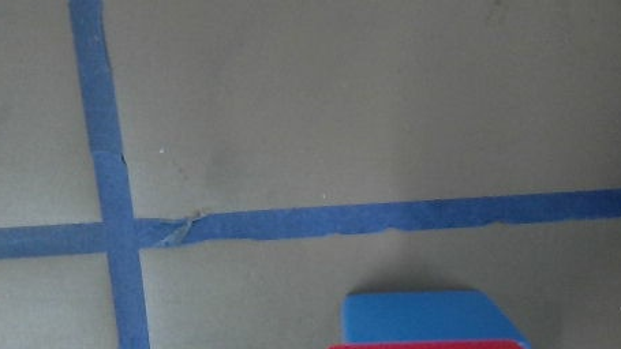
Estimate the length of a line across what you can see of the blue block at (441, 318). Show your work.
Physical size ≈ 5.2 cm
Edge pixels: (341, 313), (510, 322)
Size in pixels = √((510 - 341)² + (322 - 313)²) = 169 px
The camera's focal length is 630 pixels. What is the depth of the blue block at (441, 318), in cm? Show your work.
Depth = focal length · physical size / size in pixels = 630 · 5.2 / 169 = 19.4 cm
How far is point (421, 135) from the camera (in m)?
0.201
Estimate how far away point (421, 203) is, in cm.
20.6
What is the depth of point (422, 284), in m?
0.211
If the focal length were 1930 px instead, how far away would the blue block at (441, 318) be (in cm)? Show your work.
Depth = focal length · physical size / size in pixels = 1930 · 5.2 / 169 = 59.4 cm
